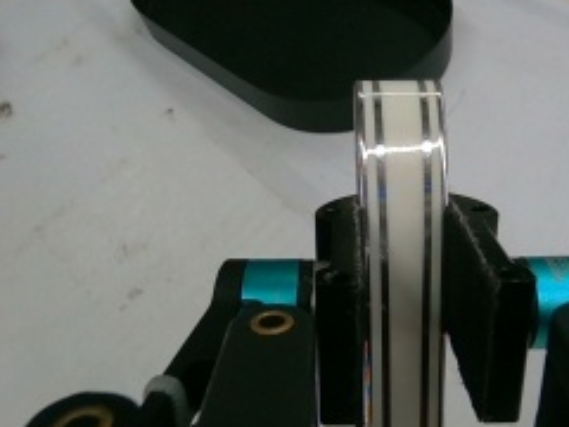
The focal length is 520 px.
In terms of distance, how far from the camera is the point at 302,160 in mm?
326

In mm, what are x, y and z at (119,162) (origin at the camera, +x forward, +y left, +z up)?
(372, 112, 35)

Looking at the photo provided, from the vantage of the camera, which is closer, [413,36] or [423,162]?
[423,162]

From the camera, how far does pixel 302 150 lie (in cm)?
33.1

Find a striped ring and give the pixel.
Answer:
(399,231)

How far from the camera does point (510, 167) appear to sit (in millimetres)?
281

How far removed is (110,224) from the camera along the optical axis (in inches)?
13.48

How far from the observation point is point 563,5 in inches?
13.35

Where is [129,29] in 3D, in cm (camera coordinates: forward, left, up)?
(46.3, 13.1, 15.8)

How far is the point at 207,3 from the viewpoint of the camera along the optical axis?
45.1 cm

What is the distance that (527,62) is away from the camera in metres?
0.320

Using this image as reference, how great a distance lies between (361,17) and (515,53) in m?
0.119

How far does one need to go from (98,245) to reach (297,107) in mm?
150

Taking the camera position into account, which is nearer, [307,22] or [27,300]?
[27,300]

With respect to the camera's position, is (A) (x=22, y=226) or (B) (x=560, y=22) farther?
(A) (x=22, y=226)

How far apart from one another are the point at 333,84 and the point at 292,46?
0.188 feet

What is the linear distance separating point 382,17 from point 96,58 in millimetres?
241

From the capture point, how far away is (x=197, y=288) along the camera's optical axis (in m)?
0.296
